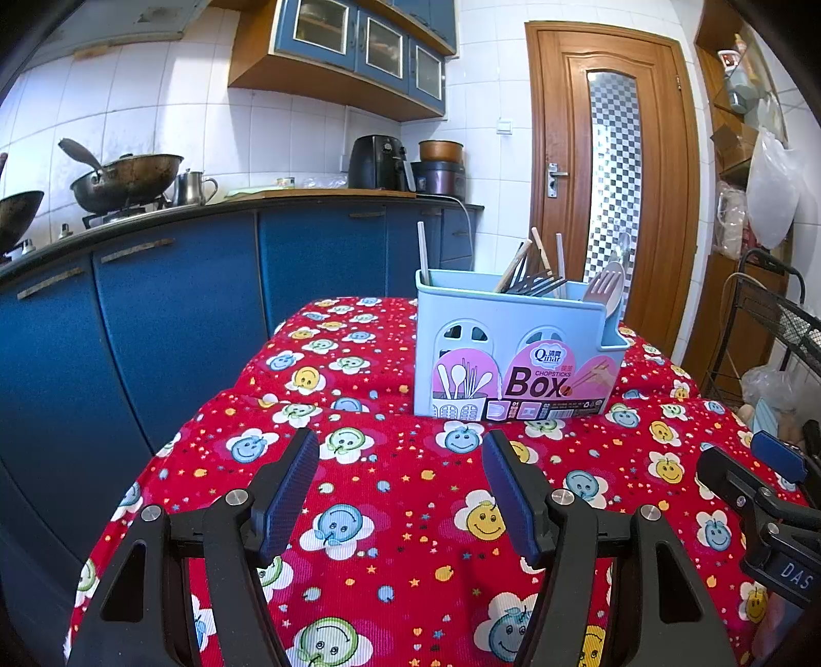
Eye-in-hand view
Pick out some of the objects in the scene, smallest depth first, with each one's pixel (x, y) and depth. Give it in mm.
1. metal fork: [603, 286], 193 mm
2. light blue chopsticks box: [482, 353], 225 mm
3. metal spoon: [458, 373], 234 mm
4. blue wall cabinet: [181, 306], 520 mm
5. stainless steel pitcher: [189, 188], 736 mm
6. blue wall cabinet: [308, 253], 762 mm
7. black air fryer: [376, 161], 1120 mm
8. brown pot: [430, 150], 1331 mm

